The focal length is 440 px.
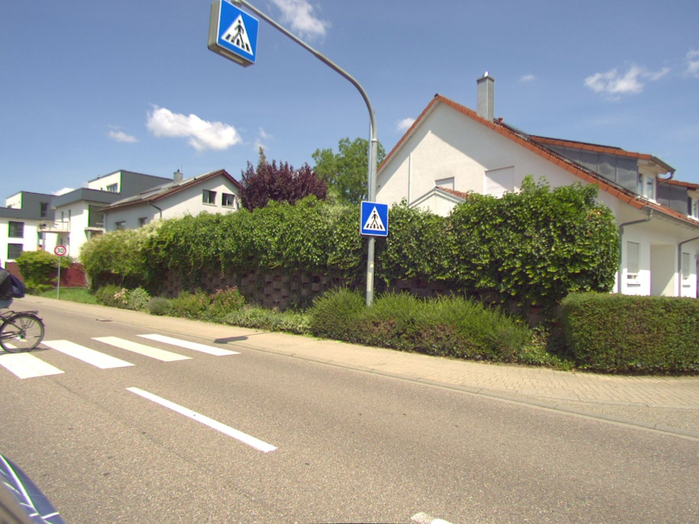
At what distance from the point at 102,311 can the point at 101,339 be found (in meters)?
9.05

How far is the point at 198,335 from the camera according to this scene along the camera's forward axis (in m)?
11.3

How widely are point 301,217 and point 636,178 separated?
1034 cm

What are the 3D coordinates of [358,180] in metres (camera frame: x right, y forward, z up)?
(1.14, 50.75, 9.30)

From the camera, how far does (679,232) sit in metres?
15.8

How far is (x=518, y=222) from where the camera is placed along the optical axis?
27.1 ft

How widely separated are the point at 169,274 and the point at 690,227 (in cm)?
2115

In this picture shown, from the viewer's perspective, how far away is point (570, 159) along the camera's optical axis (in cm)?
1479

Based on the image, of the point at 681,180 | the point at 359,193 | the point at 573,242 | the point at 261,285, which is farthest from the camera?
the point at 359,193

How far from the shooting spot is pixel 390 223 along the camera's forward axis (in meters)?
10.3

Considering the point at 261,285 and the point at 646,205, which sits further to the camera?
the point at 261,285

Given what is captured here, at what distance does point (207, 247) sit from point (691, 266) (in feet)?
61.2

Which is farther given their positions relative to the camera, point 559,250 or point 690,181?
point 690,181

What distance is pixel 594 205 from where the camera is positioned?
7.77 meters

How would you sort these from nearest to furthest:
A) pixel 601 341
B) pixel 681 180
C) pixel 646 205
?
pixel 601 341 < pixel 646 205 < pixel 681 180

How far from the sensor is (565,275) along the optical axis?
7723mm

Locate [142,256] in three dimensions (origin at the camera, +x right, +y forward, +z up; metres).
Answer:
(-8.80, 18.74, 0.21)

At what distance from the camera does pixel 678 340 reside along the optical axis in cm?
665

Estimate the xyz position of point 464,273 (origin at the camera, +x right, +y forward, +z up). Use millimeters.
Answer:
(2371, 8944, -227)

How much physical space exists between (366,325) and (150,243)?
1195cm

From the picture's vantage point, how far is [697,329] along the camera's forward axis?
6617 mm

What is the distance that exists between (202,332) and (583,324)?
9.37 metres

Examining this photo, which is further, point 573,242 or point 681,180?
point 681,180
